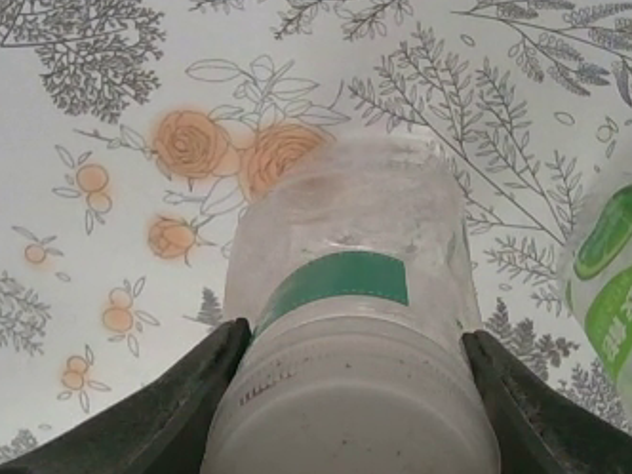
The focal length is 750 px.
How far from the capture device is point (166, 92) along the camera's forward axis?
0.292 metres

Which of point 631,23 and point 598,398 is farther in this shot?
point 598,398

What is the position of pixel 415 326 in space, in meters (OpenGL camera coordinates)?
(0.016, -0.014, -0.119)

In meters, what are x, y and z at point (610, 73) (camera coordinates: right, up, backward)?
(0.110, 0.061, -0.273)

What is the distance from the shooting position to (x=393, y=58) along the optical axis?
0.279 metres

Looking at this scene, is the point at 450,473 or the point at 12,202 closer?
the point at 450,473

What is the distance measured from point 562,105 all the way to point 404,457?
0.692 feet

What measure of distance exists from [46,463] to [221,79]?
0.224 meters

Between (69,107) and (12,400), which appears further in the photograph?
(12,400)

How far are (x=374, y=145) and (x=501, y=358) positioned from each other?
0.587ft

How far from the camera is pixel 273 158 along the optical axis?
296 millimetres

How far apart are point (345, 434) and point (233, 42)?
21.1cm

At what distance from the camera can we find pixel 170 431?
0.091 meters

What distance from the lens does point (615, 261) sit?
0.232 m

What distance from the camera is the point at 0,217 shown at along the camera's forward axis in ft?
1.030

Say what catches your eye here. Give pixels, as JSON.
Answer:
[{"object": "slim clear bottle", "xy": [351, 237]}]

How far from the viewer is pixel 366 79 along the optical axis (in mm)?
283

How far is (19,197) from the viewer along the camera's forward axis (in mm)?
311
